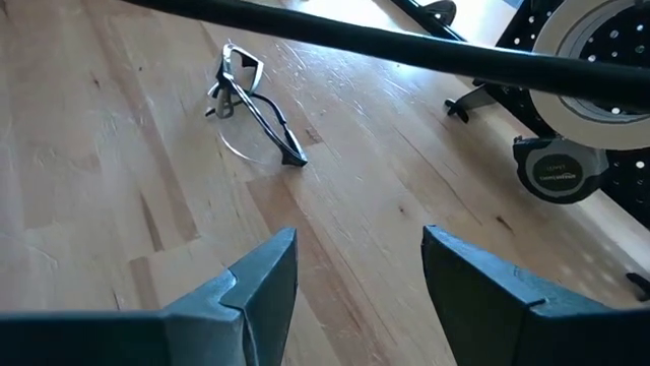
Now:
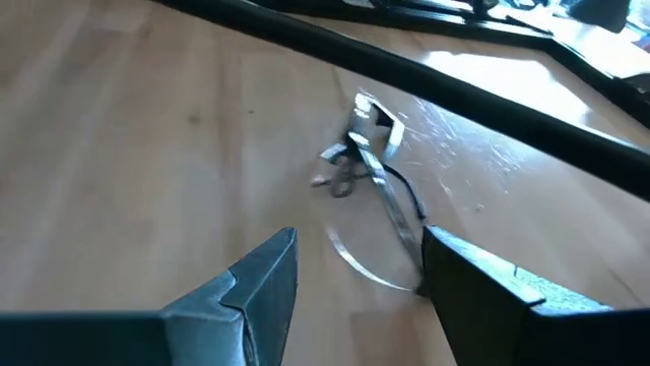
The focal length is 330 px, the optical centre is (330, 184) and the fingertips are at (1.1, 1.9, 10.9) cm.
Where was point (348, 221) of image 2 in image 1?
[234, 131]
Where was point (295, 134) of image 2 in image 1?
[182, 82]
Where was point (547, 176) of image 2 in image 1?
[369, 85]
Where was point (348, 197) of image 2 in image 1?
[231, 117]
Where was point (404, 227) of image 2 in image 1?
[270, 128]
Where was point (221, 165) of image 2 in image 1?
[133, 112]
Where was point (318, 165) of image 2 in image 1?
[206, 101]
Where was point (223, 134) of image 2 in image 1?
[125, 90]
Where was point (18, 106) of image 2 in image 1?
out of view
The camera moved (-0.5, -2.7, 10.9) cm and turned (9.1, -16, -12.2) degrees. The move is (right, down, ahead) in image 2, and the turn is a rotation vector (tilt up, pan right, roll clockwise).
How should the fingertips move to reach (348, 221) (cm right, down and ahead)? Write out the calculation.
In image 1: (234, 131)
Lens distortion: small
With the camera's turn undone = (234, 131) rotated by (-9.1, 16, 12.2) degrees = (336, 176)
Disparity in y = 176 - 221 = -45 px
Pixels from centre = 176 - 184 = -8 px
Depth = (focal length * move down - pixels from centre * move ahead) / disparity = (330 * (-2.7) - (-8) * 10.9) / (-45) = (-891 - (-87.2)) / (-45) = -803.8 / (-45) = 17.9 cm
Right of the camera = (x - centre x) * depth / focal length = (348 - 330) * 17.9 / 330 = 1.0 cm
Down from the camera = (y - centre y) * depth / focal length = (221 - 184) * 17.9 / 330 = 2.0 cm
From the fingertips = (right, down, depth) - fingertips = (1.0, 2.0, 17.9) - (1.1, 1.9, 10.9) = (-0.1, 0.1, 7.0) cm
Would closing now pinch that exact spot? no
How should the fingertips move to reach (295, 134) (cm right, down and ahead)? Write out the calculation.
In image 1: (182, 82)
Lens distortion: small
With the camera's turn undone = (182, 82) rotated by (-9.1, 16, 12.2) degrees = (302, 126)
Disparity in y = 126 - 134 = -8 px, too small to triangulate
Estimated depth: about 23.2 cm
Right of the camera = (x - centre x) * depth / focal length = (295 - 330) * 23.2 / 330 = -2.5 cm
Down from the camera = (y - centre y) * depth / focal length = (134 - 184) * 23.2 / 330 = -3.5 cm
From the fingertips = (right, down, depth) - fingertips = (-2.5, -3.5, 23.2) - (1.1, 1.9, 10.9) = (-3.6, -5.4, 12.3) cm
Would closing now pinch that exact spot? no
